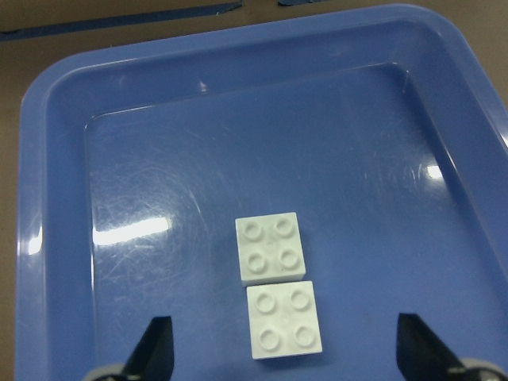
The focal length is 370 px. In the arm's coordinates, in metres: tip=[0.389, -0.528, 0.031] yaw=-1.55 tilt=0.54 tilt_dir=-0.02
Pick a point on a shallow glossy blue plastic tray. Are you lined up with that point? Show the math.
Shallow glossy blue plastic tray: at (359, 121)
Where the gripper would land: (282, 327)
Error right in the picture ≈ 0.057 m
Error up in the picture ≈ 0.125 m
Picture right, in the arm's axes = (cos(yaw), sin(yaw)) = (cos(-1.55), sin(-1.55)) = (0.021, -1.000)
Picture up, in the arm's axes = (-sin(yaw), cos(yaw)) = (1.000, 0.021)
Move = error right × picture right + error up × picture up = 0.057 × (0.021, -1.000) + 0.125 × (1.000, 0.021) = (0.126, -0.054) m
New position = tip + move = (0.389, -0.528) + (0.126, -0.054) = (0.515, -0.582) m
Distance to move = √(0.126² + (-0.054)²) = 0.137 m
Lined up (within 0.02 m)? 0.137 ≥ 0.02, so no
